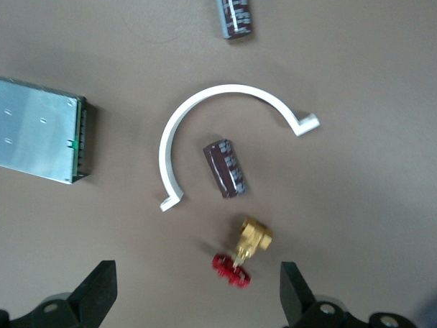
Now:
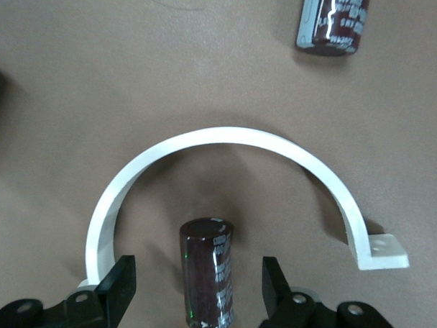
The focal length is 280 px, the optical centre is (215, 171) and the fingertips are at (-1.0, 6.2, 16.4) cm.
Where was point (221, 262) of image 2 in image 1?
[227, 156]
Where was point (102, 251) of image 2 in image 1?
[170, 175]
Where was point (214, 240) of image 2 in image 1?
[219, 145]
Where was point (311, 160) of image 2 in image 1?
[255, 90]
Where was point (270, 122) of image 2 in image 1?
[229, 79]
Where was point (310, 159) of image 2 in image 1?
[255, 90]
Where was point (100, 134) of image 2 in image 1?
[149, 118]
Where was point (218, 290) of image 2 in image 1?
[230, 170]
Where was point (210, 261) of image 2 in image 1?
[220, 156]
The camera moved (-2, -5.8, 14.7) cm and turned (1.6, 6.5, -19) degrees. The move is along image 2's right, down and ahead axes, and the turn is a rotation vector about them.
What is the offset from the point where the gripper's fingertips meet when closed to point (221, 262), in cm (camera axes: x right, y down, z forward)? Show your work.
In image 1: (227, 156)
Lens distortion: small
Without the rotation = (227, 156) rotated by (-1.6, -6.5, 19) degrees = (199, 163)
Disparity in y = 163 - 262 = -99 px
Pixels from centre = 163 - 171 = -8 px
Depth = (focal length · move down - pixels from centre · move ahead) / disparity = (280 · (-5.8) - (-8) · 14.7) / (-99) = (-1624 - (-117.6)) / (-99) = -1506.4 / (-99) = 15.2 cm
Right of the camera = (x - centre x) · depth / focal length = (221 - 215) · 15.2 / 280 = 0.3 cm
Down from the camera = (y - centre y) · depth / focal length = (262 - 171) · 15.2 / 280 = 4.9 cm
From the fingertips = (right, down, depth) - fingertips = (0.3, 4.9, 15.2) - (-1.0, 6.2, 16.4) = (1.3, -1.3, -1.2) cm
Between the fingers? maybe
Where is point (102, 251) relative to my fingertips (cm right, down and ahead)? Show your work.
In image 1: (170, 175)
Lens distortion: small
Without the rotation = (170, 175) rotated by (-1.6, -6.5, 19) degrees = (137, 162)
Disparity in y = 162 - 251 = -89 px
Pixels from centre = 162 - 171 = -9 px
Depth = (focal length · move down - pixels from centre · move ahead) / disparity = (280 · (-5.8) - (-9) · 14.7) / (-89) = (-1624 - (-132.3)) / (-89) = -1491.7 / (-89) = 16.8 cm
Right of the camera = (x - centre x) · depth / focal length = (102 - 215) · 16.8 / 280 = -6.8 cm
Down from the camera = (y - centre y) · depth / focal length = (251 - 171) · 16.8 / 280 = 4.8 cm
From the fingertips = (right, down, depth) - fingertips = (-6.8, 4.8, 16.8) - (-1.0, 6.2, 16.4) = (-5.8, -1.4, 0.4) cm
Between the fingers? no
